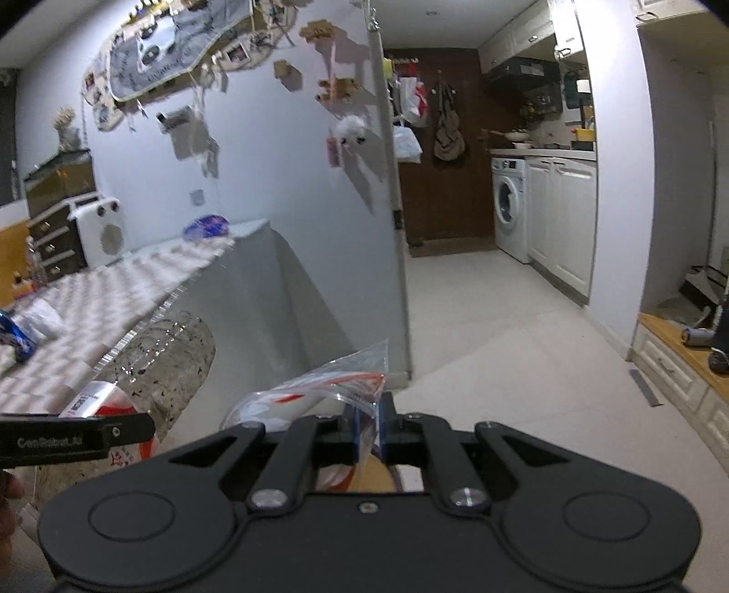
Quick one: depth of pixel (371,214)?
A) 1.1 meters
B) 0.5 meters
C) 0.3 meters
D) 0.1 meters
A) 1.1 meters

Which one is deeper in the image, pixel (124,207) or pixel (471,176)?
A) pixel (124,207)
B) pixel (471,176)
B) pixel (471,176)

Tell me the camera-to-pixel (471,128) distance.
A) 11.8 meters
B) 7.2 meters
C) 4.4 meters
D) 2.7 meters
D) 2.7 meters

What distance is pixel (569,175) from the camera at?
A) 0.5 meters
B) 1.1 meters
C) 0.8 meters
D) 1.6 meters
D) 1.6 meters

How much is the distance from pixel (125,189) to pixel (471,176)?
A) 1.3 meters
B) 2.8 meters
B) 2.8 meters

